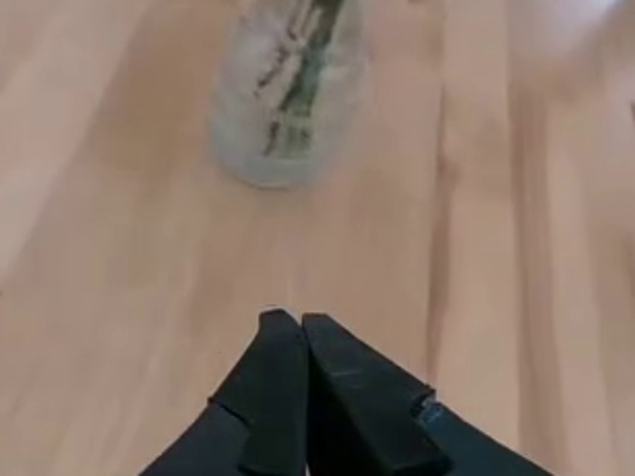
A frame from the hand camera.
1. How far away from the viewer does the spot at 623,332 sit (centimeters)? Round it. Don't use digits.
Thirty-seven centimetres.
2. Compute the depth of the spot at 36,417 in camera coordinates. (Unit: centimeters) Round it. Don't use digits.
Twenty-four centimetres.
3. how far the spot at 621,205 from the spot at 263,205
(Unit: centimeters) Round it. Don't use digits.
Twenty-three centimetres.
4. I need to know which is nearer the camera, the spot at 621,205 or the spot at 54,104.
The spot at 54,104.
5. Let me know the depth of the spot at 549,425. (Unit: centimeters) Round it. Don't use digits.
Thirty-two centimetres.
